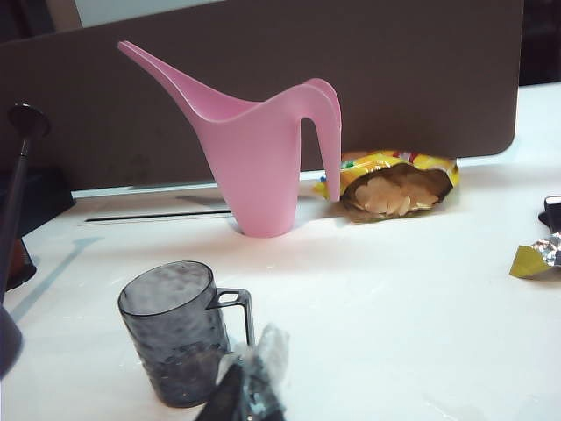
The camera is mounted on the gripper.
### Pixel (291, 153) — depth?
539 mm

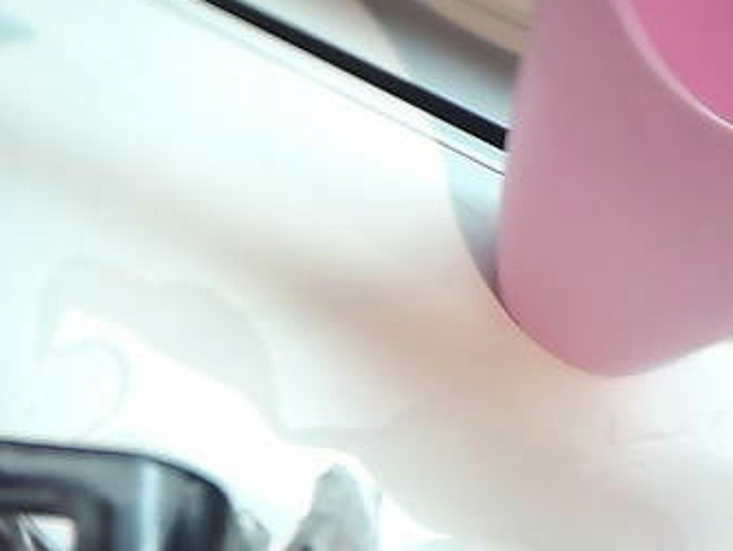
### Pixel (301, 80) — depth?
503 mm

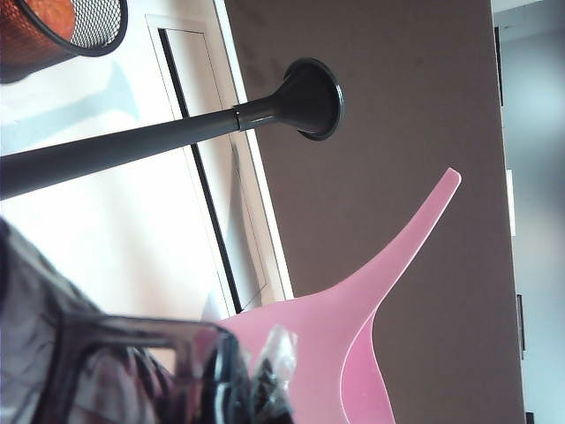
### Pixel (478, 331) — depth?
547 mm

